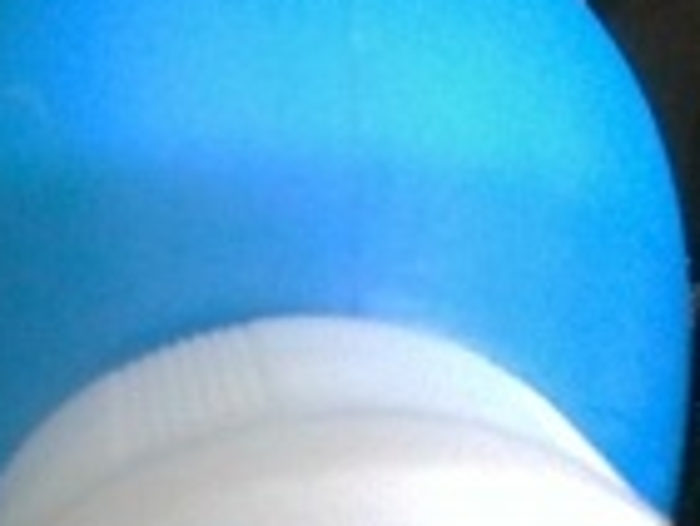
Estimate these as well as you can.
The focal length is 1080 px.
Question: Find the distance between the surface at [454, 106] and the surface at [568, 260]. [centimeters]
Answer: 1.3 centimeters

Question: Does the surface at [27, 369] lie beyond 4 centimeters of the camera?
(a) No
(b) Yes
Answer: b

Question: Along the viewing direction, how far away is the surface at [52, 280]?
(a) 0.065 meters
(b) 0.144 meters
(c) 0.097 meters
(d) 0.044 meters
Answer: a

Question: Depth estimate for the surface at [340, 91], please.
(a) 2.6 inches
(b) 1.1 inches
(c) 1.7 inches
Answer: a

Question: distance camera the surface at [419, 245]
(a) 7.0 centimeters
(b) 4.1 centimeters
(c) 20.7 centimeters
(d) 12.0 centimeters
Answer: a

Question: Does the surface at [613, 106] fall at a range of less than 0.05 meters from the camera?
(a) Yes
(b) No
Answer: b

